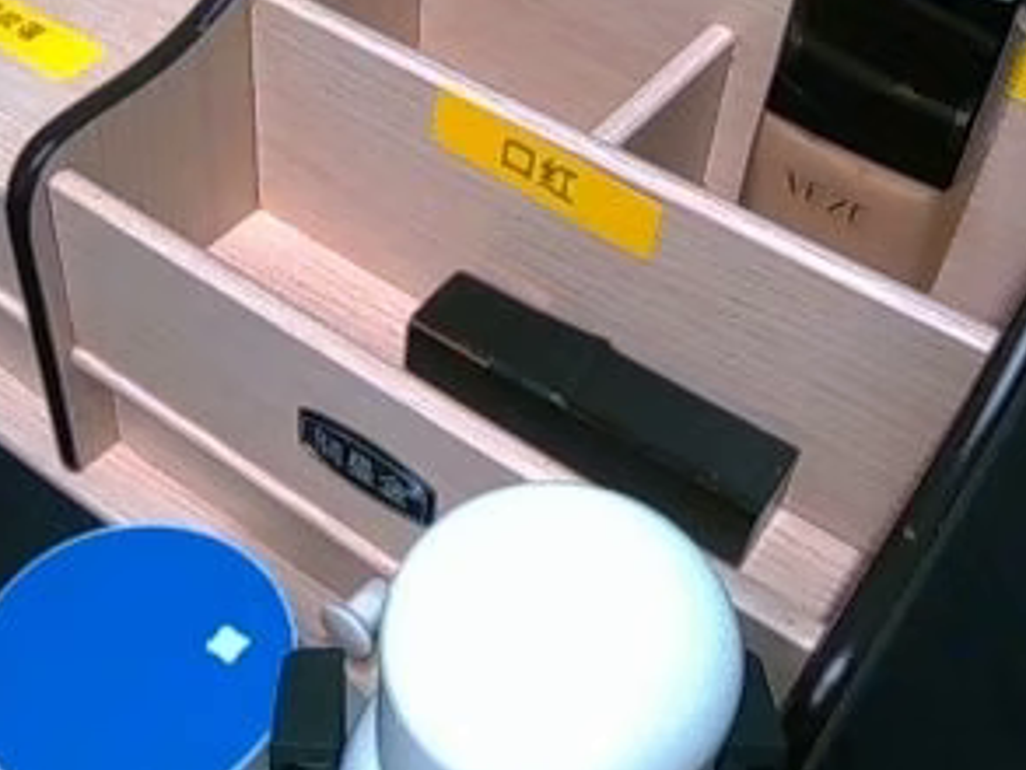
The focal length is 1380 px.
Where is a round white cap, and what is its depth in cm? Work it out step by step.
Location: (562, 659)
Opposite edges: (379, 691), (737, 691)
Size in the image = 737 - 379 = 358 px
Physical size ≈ 3.2 cm
Distance = focal length * physical size / size in the image = 1380 * 3.2 / 358 = 12.3 cm
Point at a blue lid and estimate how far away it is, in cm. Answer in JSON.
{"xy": [127, 659], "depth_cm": 22.5}
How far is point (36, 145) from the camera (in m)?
0.255
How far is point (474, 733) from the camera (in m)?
0.119
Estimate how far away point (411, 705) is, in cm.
12.1
